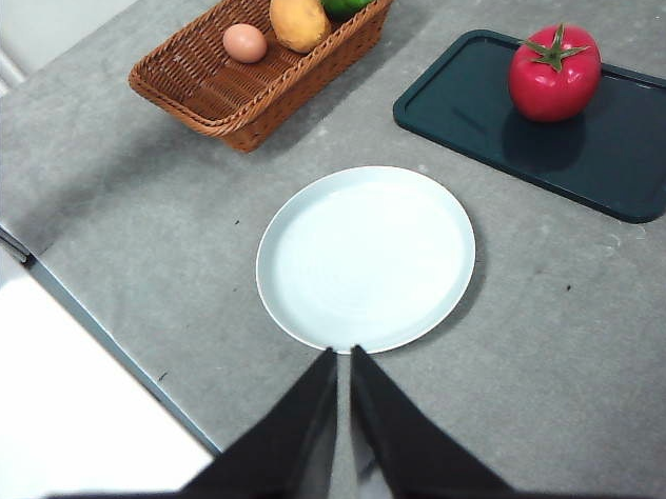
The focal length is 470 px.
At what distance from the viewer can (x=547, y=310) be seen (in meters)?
0.353

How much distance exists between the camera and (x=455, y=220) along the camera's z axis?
0.403 metres

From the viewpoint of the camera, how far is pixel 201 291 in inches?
17.14

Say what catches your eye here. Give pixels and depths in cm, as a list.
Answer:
- tomato (554, 71): 39.4 cm

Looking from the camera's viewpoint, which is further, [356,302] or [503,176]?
[503,176]

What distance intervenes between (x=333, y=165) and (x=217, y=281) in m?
0.164

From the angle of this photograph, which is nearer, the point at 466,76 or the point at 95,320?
the point at 95,320

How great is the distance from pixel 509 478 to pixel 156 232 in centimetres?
38.3

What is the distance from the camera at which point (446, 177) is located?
1.453 ft

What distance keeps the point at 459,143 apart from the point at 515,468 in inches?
11.14

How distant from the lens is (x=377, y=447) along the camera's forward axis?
80 mm

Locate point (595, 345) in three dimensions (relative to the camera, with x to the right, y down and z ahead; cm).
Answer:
(18.4, 6.8, 33.2)

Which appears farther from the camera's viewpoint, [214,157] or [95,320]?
[214,157]

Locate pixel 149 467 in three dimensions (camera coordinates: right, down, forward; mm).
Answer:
(-137, 163, 359)

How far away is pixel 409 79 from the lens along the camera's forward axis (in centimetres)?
52.9

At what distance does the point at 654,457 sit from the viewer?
0.945 feet

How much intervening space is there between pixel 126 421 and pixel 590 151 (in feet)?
1.480

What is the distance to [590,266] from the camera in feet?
1.194
